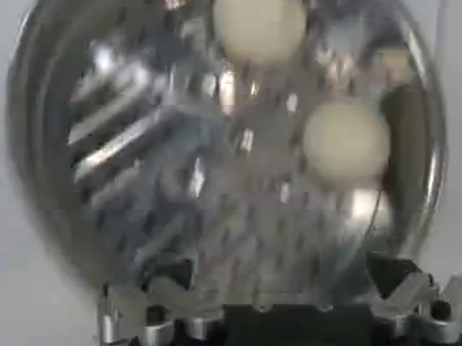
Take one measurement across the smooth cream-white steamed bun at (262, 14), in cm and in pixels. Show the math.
True span ≈ 7.0 cm
Opposite edges: (213, 14), (305, 14)
Span in pixels = 305 − 213 = 92 px
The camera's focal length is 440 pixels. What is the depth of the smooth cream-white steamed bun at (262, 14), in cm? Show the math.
Depth = focal length × true span ÷ span in pixels = 440 × 7.0 ÷ 92 = 33.5 cm
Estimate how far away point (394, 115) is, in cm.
34.8
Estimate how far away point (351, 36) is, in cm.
35.6
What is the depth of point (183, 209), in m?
0.322
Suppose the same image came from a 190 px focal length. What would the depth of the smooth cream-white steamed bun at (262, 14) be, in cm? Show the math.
Depth = focal length × true span ÷ span in pixels = 190 × 7.0 ÷ 92 = 14.5 cm
